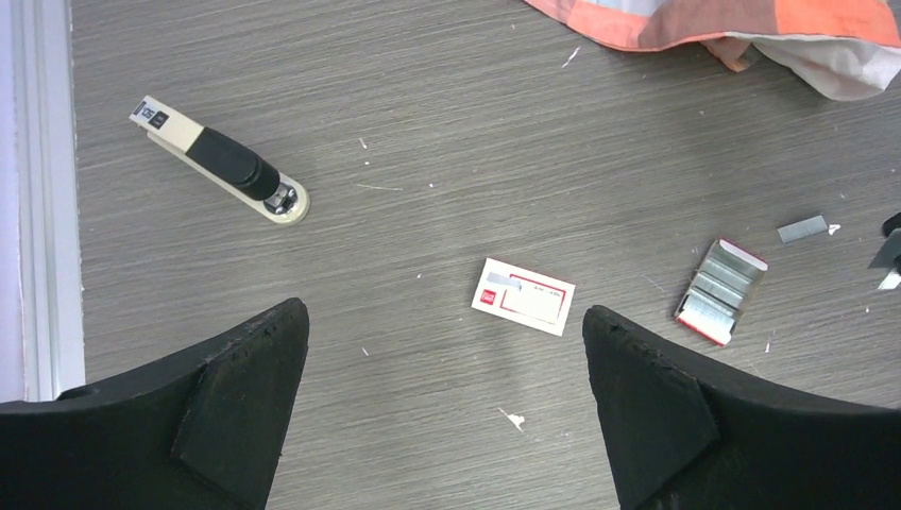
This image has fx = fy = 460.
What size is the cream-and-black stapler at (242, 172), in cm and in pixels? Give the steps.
True span ~ 15.2 cm
Edge pixels: (139, 103), (304, 214)
Span in the image = sqrt((304 - 139)**2 + (214 - 103)**2) = 199 px
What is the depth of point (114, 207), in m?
0.376
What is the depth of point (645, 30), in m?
0.344
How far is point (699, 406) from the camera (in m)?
0.079
